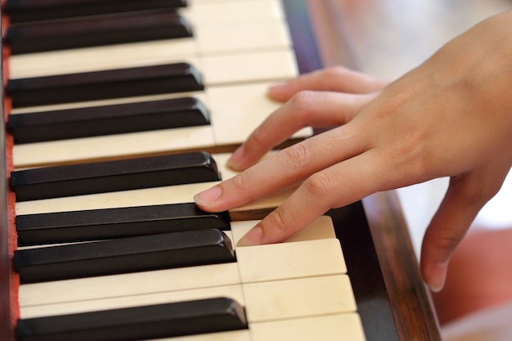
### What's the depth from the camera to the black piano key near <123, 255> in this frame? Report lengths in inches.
17.9

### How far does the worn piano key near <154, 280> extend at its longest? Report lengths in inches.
5.4

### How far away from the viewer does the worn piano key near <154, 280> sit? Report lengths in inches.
17.8

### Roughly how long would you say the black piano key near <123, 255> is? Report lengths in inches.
3.8

